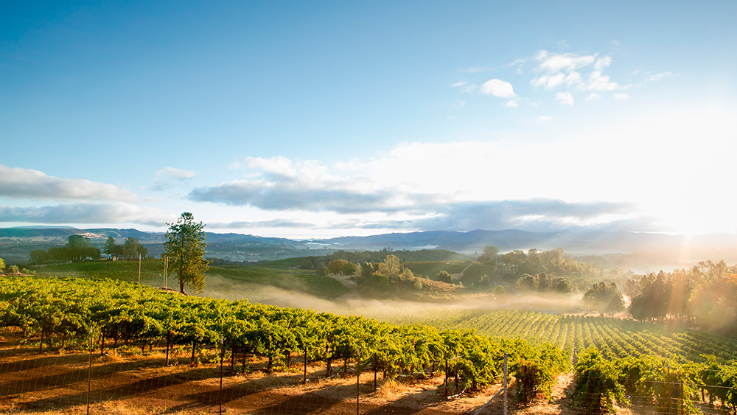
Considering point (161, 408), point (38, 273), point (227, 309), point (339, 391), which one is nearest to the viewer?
point (161, 408)

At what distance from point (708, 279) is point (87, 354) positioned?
108 meters

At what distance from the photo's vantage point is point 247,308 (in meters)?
24.8

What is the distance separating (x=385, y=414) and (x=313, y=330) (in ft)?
20.2

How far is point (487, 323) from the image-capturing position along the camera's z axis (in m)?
69.0

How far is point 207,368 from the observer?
19.0 meters

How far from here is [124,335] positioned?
18828 mm

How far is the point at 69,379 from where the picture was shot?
1602 centimetres

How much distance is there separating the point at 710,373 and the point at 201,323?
2772 cm

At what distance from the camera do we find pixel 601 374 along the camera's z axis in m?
15.3

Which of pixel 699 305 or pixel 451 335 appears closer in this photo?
pixel 451 335

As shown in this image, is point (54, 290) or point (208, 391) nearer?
point (208, 391)

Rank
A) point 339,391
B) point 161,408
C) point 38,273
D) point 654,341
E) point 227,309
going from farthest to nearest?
point 38,273
point 654,341
point 227,309
point 339,391
point 161,408

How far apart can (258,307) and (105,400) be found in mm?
10776

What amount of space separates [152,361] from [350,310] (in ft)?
202

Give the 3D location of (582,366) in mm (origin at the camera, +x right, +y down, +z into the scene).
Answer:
(10421, 7749, 16328)

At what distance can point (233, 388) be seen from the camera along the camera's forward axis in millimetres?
16156

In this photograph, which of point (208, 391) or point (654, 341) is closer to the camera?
point (208, 391)

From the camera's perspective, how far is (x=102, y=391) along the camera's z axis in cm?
1517

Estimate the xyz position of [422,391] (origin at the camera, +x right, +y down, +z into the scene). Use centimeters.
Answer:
(285, 966, 1766)

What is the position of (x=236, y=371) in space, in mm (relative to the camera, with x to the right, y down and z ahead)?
(-7321, 9054, 18562)

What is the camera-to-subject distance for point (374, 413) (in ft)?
47.0

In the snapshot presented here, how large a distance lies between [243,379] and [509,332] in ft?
180
